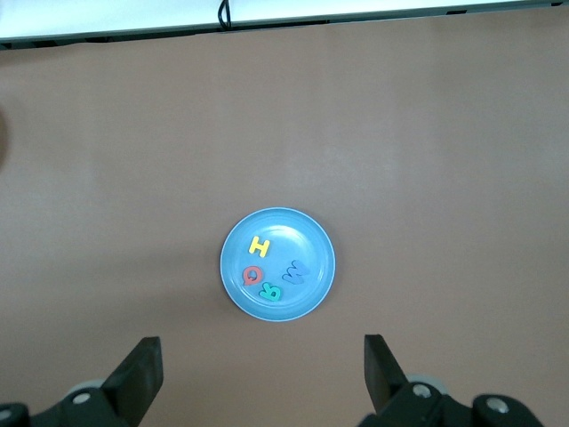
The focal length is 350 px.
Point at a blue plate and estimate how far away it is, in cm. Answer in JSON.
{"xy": [277, 253], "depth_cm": 60.9}
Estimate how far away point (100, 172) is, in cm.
60.6
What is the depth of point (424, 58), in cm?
61.3
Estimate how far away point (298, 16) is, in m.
0.594
